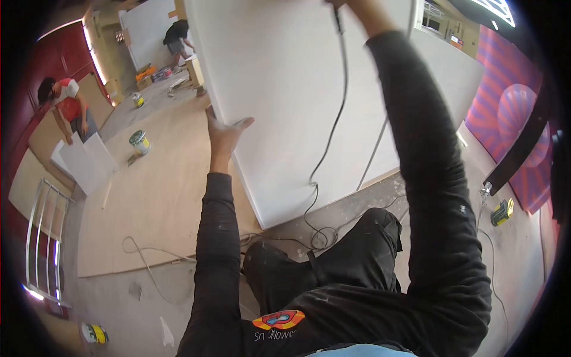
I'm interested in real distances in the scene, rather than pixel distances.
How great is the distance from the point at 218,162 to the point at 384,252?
558 mm

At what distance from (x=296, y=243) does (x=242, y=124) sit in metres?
0.69

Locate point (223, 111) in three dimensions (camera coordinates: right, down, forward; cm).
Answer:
(-13.3, -14.4, 37.0)

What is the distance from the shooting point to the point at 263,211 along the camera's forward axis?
764 millimetres

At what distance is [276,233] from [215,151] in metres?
0.65

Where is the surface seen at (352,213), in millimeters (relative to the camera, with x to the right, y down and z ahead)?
(377, 202, 963)

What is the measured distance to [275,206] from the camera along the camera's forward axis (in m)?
0.76

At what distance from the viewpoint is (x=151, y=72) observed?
2186 mm

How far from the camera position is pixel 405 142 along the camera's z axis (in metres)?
0.20

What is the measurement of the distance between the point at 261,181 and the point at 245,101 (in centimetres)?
29.9

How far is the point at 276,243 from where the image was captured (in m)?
0.89

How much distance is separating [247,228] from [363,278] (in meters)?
0.63

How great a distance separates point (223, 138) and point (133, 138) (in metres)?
1.40

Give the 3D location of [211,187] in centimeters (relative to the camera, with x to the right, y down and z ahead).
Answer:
(-15.9, 2.2, 38.0)

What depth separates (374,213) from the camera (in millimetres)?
617

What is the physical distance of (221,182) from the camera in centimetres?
38.4

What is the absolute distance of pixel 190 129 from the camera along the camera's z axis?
1.34m

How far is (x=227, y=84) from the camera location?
0.32 meters
